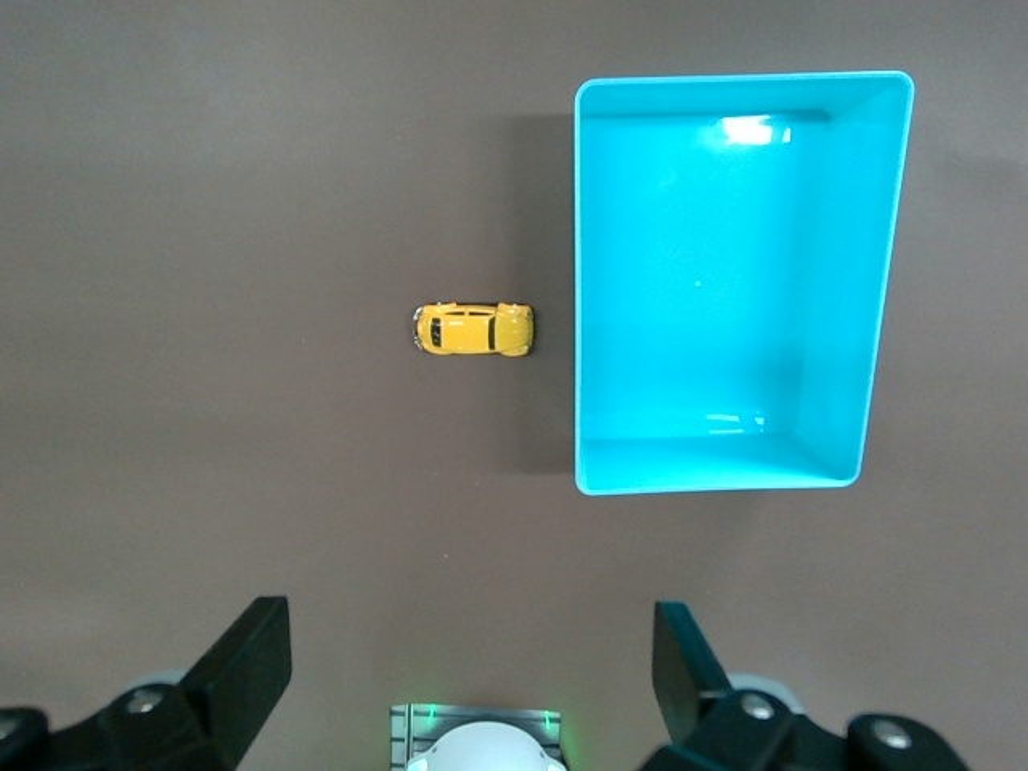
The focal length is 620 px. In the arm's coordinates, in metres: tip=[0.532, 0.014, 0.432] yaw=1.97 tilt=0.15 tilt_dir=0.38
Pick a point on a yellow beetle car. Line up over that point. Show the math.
Yellow beetle car: pixel (447, 328)
Spot straight below the gripper: (501, 335)
Offset right in the image ~ -0.049 m
Offset up in the image ~ 0.008 m
Image right, in the arm's axes = (cos(yaw), sin(yaw)) = (cos(1.97), sin(1.97)) = (-0.389, 0.921)
Image up, in the arm's axes = (-sin(yaw), cos(yaw)) = (-0.921, -0.389)
Move = offset right * image right + offset up * image up = -0.049 * (-0.389, 0.921) + 0.008 * (-0.921, -0.389) = (0.012, -0.048) m
Goal = tip + move = (0.532, 0.014) + (0.012, -0.048) = (0.544, -0.034) m
Length of the move = sqrt(0.012**2 + (-0.048)**2) = 0.049 m
Already lined up (within 0.02 m)? 0.049 >= 0.02, so no
